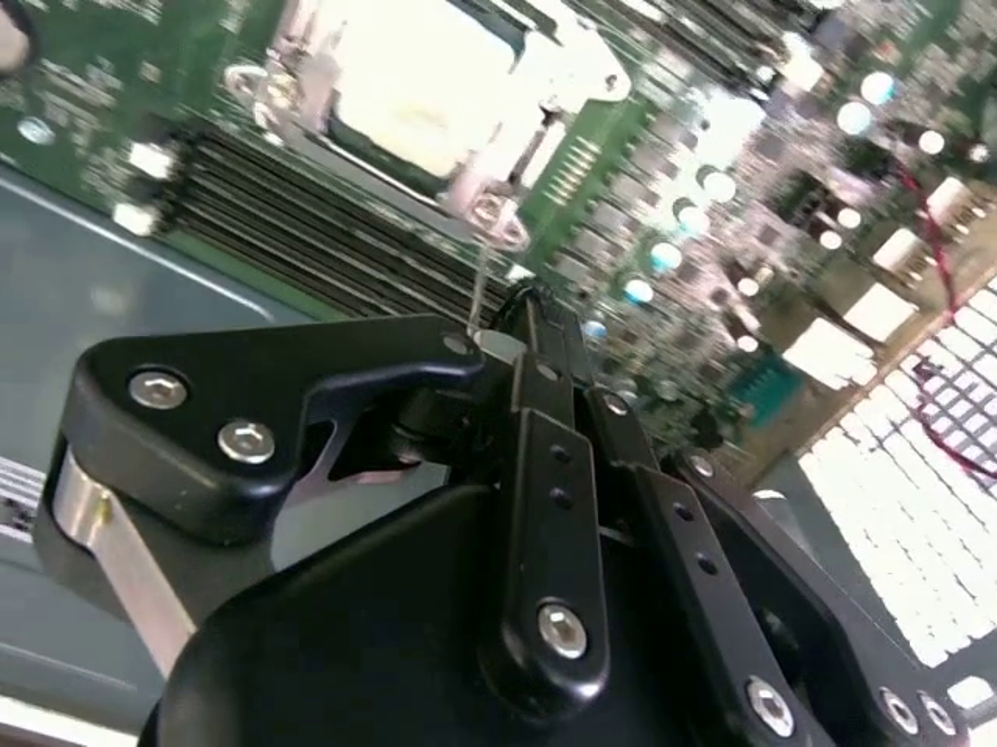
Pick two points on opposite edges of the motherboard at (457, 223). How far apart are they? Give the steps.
Real size ≈ 26.2 cm
Edges: (117, 223), (972, 223)
Size in pixels = 972 - 117 = 855 px
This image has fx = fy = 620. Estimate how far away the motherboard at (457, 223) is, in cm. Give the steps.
Distance = focal length * real size / size in pixels = 620 * 26.2 / 855 = 19.0 cm
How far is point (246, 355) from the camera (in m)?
0.09
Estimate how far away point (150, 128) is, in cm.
17.6
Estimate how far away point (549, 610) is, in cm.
6.7
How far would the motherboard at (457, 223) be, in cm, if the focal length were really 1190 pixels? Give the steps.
Distance = focal length * real size / size in pixels = 1190 * 26.2 / 855 = 36.5 cm
